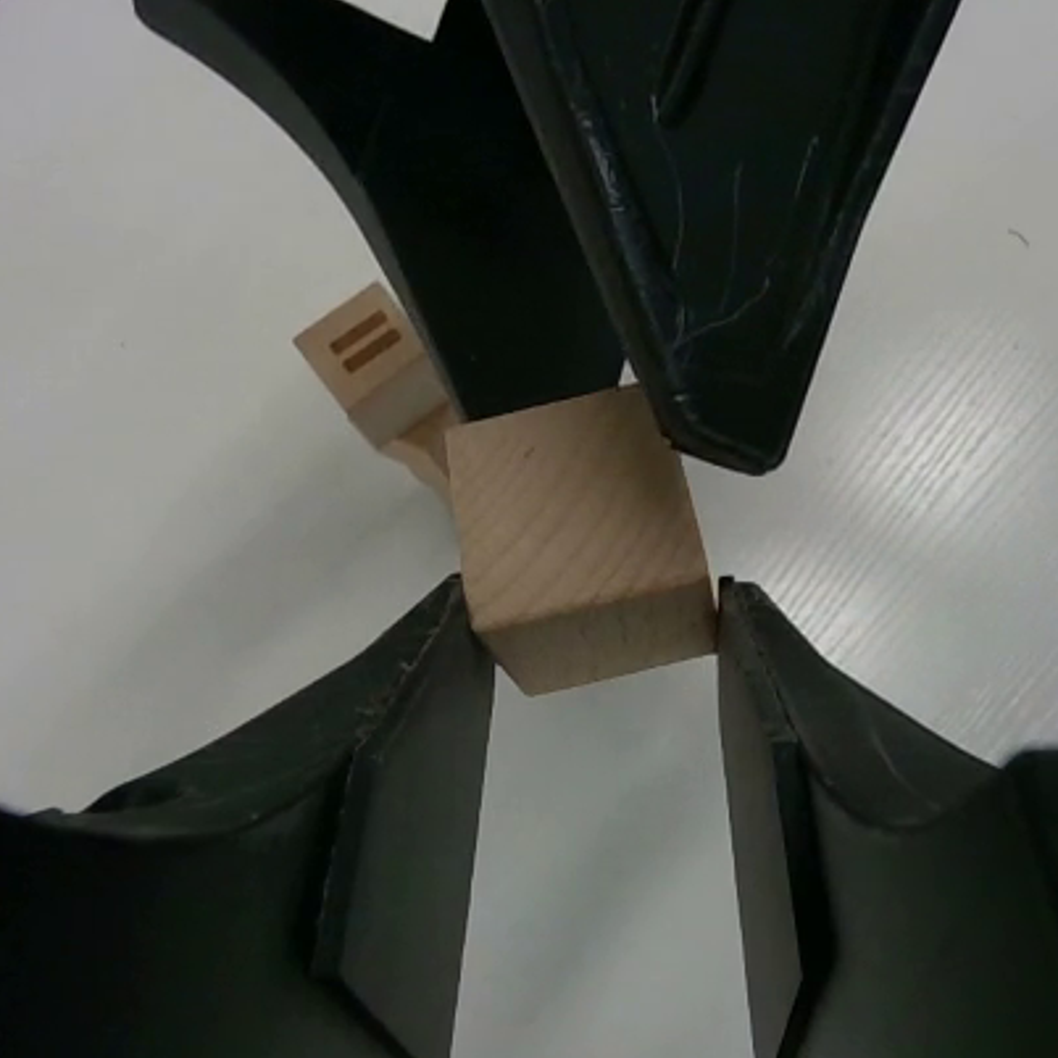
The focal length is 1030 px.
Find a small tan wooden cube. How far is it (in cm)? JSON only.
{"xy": [590, 588], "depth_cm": 12.3}
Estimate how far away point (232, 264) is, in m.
0.44
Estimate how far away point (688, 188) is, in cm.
10.1
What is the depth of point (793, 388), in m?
0.10
